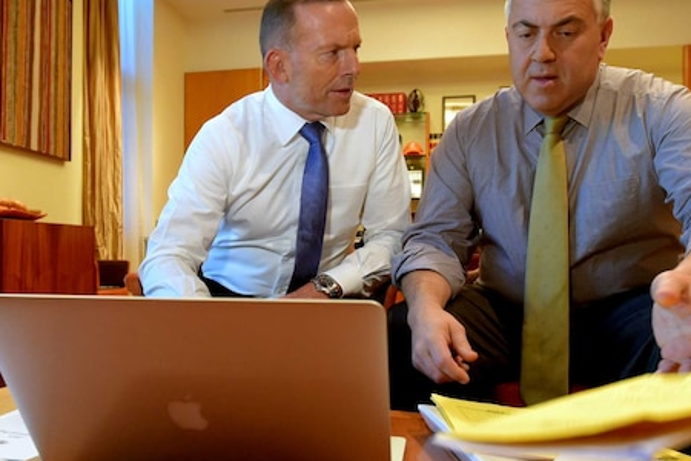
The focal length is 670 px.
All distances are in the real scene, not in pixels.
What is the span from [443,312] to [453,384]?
21cm

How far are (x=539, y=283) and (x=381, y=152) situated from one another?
0.65 meters

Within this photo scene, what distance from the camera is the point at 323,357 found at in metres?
0.44

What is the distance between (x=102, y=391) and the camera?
1.62 ft

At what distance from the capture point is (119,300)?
0.42m

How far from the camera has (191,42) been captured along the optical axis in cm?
606

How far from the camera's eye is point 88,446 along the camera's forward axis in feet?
1.80

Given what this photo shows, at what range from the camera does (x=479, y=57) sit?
5.82 meters

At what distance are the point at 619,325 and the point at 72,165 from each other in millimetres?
3770

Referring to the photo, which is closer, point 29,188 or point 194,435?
point 194,435

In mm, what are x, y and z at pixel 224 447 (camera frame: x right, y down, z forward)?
(-96, 173, 513)

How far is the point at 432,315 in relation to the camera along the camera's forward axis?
1089 millimetres

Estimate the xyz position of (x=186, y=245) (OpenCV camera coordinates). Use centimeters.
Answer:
(-40, 4, 163)

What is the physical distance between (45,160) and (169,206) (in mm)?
2734

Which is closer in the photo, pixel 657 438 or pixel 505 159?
pixel 657 438

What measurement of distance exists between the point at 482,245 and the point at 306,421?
3.70ft

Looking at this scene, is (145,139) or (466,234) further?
(145,139)

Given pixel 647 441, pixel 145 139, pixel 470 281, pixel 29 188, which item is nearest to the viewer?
pixel 647 441

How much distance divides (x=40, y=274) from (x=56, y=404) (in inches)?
113

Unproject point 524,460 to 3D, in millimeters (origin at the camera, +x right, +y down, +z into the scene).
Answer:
(175, 227, 659)

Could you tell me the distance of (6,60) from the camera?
3544mm

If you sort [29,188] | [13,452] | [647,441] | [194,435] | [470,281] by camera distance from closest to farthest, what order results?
1. [647,441]
2. [194,435]
3. [13,452]
4. [470,281]
5. [29,188]

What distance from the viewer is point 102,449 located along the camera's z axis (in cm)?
55
